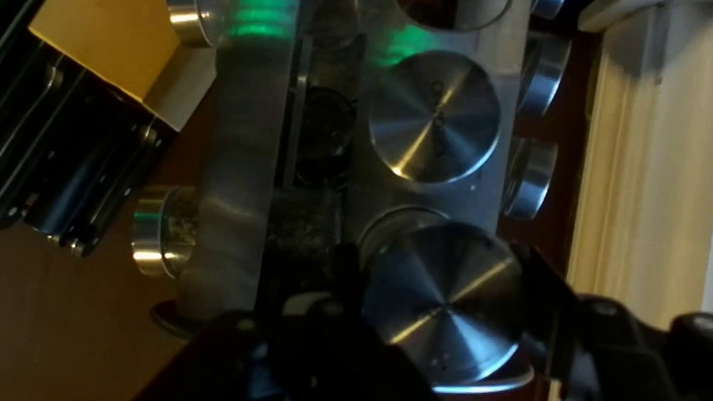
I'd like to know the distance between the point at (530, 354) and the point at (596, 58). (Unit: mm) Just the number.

410

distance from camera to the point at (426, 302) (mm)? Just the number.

146

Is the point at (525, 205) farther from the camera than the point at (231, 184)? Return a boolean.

True

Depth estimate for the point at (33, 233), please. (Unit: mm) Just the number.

470

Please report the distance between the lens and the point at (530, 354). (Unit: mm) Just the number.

152

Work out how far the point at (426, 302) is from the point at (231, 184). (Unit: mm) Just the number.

114

